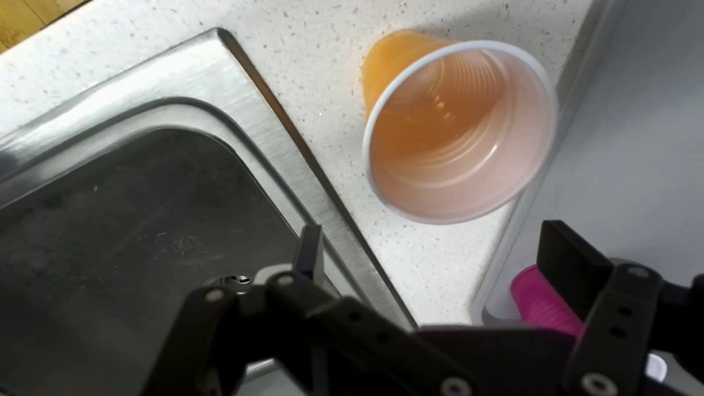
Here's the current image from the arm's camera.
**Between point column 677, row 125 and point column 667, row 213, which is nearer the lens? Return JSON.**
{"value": "point column 677, row 125"}

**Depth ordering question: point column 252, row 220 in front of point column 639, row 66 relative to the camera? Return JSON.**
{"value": false}

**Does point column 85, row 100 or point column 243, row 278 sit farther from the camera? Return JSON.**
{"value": "point column 243, row 278"}

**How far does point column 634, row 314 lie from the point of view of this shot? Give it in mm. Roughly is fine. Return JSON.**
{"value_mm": 89}

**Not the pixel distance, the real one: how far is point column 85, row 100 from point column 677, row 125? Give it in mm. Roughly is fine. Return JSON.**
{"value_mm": 454}

